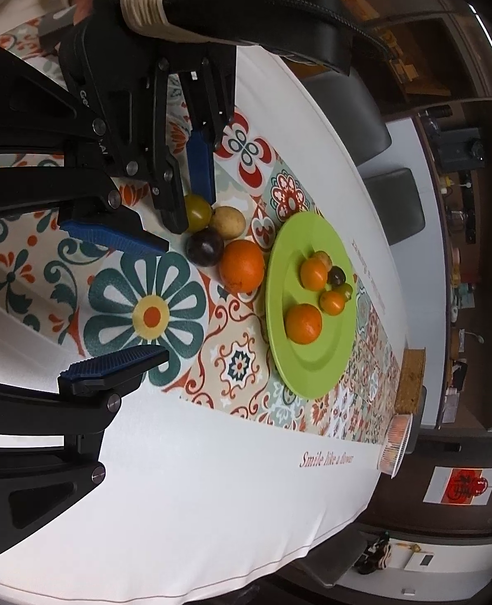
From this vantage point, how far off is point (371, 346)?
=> 0.513 m
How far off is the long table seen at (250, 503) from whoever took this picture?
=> 0.224 m
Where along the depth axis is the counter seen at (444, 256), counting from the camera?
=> 1.181 m
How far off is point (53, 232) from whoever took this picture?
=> 0.112 m
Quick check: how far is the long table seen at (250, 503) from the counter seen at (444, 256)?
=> 1.618 m
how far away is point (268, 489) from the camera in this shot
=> 0.246 m
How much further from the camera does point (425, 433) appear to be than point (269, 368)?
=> 1.197 m
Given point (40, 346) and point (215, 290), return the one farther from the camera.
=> Point (215, 290)
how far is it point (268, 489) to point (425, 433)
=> 2.018 m
